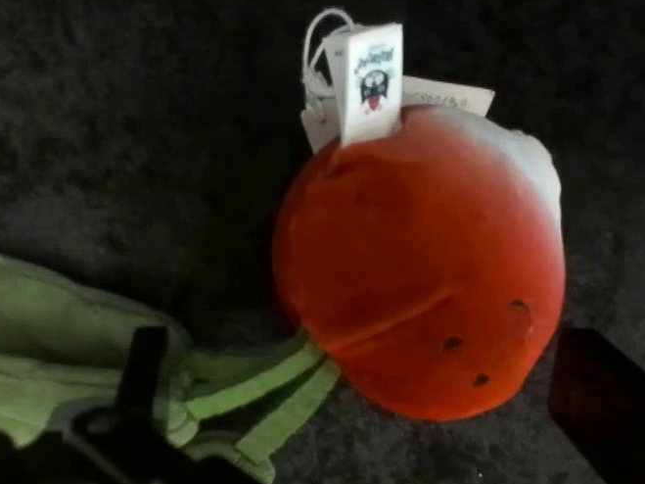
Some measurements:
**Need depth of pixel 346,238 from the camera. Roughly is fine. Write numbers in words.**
One hundred seventy-four millimetres

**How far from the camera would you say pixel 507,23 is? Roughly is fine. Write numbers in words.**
Two hundred twenty-three millimetres

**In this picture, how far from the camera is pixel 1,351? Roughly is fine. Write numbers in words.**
Two hundred five millimetres

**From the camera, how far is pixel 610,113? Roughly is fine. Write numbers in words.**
Two hundred thirty-eight millimetres

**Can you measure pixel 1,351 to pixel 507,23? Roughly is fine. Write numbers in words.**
One hundred eighty millimetres

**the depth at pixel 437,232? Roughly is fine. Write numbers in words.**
One hundred sixty-nine millimetres

